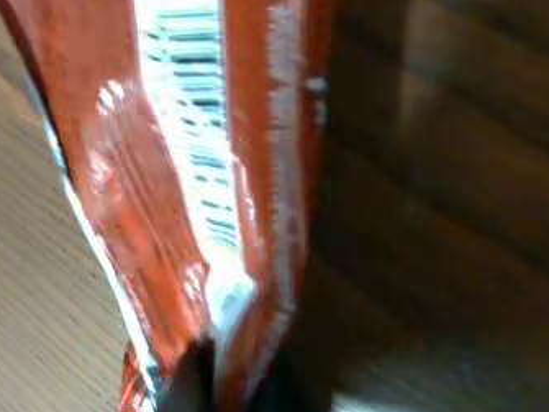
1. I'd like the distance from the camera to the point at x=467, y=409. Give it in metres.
approximately 0.087 metres
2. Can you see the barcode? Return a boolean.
true
